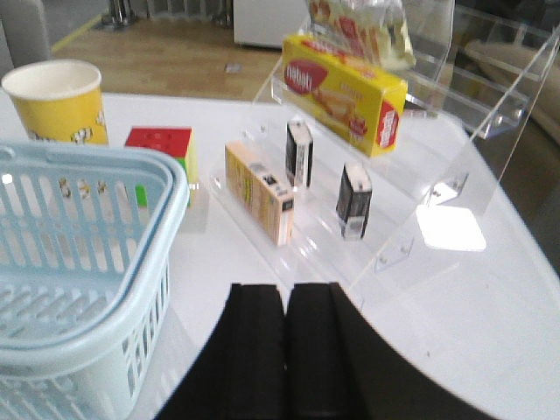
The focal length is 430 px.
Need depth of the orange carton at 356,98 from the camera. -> 479 millimetres.
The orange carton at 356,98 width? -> Somewhere near 88 millimetres.
